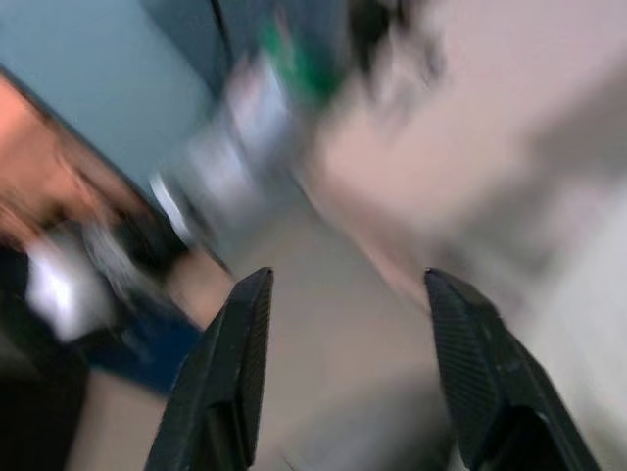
Prompt: Tell me the distance from the viewpoint to the point at [205, 400].
Response: 6.5 centimetres

Prompt: Tell me the distance from the viewpoint to the point at [181, 421].
Response: 6.4 centimetres

Prompt: Tell me the distance from the viewpoint to the point at [434, 234].
Response: 39.2 centimetres

Prompt: Tell me the distance from the viewpoint to the point at [161, 436].
Response: 6.3 centimetres

Prompt: Tell me the distance from the viewpoint to the point at [180, 429].
Response: 6.3 centimetres

Prompt: Tell me the distance from the viewpoint to the point at [515, 447].
Response: 6.9 centimetres

Prompt: Estimate, in the real 3D scene, the distance from the point at [180, 429] to the point at [561, 235].
Response: 29.8 centimetres

